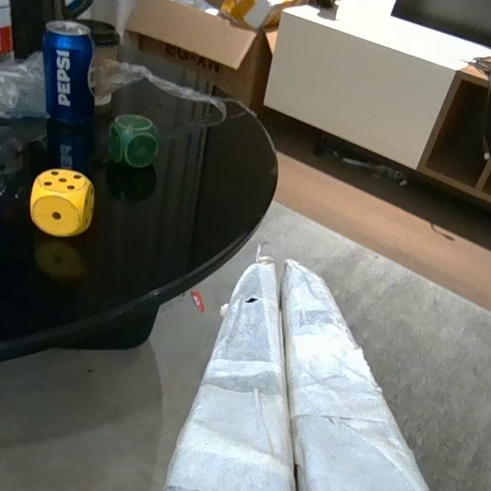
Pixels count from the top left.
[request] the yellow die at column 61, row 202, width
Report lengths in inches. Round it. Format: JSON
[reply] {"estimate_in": 2}
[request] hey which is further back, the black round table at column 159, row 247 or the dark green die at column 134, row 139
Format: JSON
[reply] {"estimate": "dark green die"}
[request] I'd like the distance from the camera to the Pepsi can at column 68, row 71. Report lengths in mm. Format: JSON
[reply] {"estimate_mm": 678}
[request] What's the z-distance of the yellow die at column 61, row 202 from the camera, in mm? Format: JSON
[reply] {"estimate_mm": 495}
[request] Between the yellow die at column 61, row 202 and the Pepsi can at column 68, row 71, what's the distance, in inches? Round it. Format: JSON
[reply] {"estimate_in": 11}
